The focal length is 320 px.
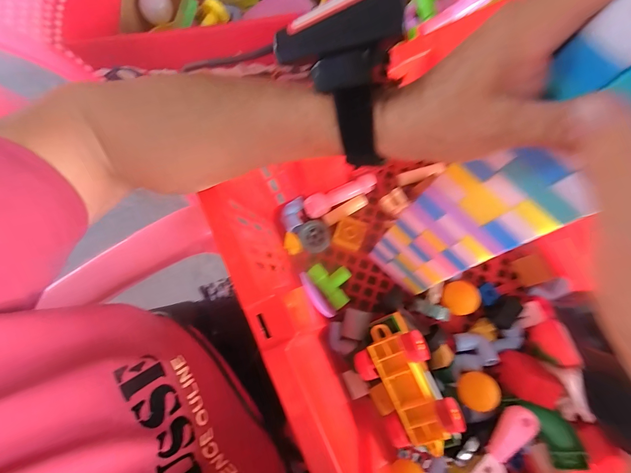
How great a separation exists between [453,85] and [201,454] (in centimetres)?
29.0

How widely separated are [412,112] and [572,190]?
9.5 centimetres

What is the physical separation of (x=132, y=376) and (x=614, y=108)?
286 millimetres

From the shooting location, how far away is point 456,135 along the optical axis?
0.160 m

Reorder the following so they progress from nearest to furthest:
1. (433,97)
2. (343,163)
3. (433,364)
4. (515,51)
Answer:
(515,51), (433,97), (433,364), (343,163)

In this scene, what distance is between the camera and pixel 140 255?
0.365 m

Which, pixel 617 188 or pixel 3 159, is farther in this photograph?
pixel 3 159

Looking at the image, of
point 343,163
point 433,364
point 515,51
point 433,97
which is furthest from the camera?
point 343,163

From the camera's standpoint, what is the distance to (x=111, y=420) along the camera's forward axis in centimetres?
19.3

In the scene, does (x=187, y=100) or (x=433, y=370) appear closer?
(x=187, y=100)

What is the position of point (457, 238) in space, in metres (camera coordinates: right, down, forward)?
(0.114, 0.001, 0.259)

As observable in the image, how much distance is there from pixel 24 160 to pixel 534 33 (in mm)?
259

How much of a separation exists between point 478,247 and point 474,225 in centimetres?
2.2

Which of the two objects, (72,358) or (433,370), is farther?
(433,370)

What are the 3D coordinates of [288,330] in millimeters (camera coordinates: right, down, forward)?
(-19, 68, 233)

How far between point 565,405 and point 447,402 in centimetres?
14.1

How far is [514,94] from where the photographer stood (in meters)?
0.143

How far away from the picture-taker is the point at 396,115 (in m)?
0.176

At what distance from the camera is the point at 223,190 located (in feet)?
0.881

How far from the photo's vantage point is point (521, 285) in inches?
14.69

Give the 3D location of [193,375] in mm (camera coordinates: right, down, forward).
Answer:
(-96, 109, 254)

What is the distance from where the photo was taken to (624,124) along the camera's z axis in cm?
10.8

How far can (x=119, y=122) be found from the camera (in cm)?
20.3
